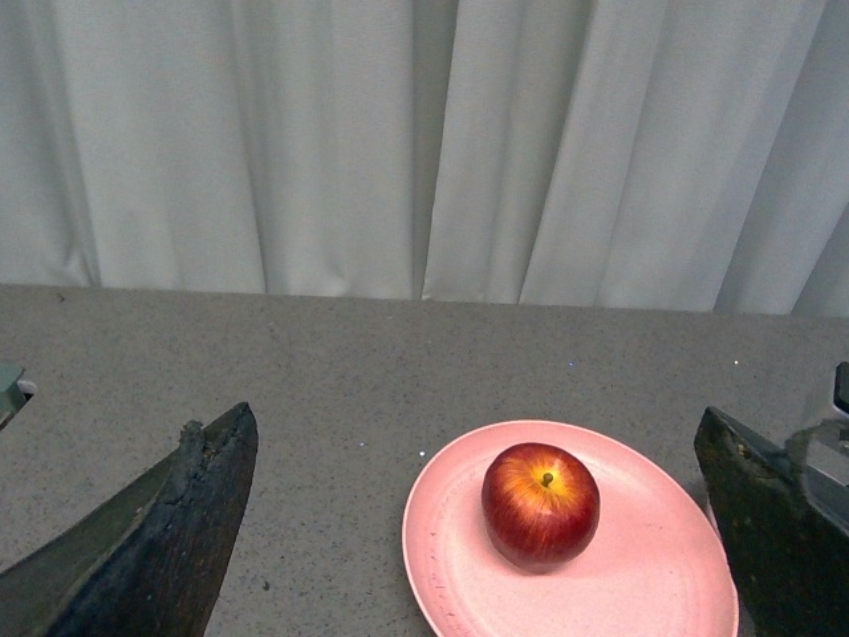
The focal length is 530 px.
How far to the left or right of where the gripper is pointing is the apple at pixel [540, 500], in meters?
Should be 0.065 meters to the right.

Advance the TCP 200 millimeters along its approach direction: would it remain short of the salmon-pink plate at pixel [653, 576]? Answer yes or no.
No

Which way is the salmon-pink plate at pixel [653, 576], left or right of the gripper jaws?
Confirmed: right.

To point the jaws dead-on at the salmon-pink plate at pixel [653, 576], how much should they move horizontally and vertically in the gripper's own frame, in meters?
The gripper should go 0.152 meters to the right and 0.271 meters down.

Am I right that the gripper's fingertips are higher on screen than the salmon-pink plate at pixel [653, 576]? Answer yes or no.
Yes.

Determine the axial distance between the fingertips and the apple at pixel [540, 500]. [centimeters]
Around 15.9 centimeters forward.

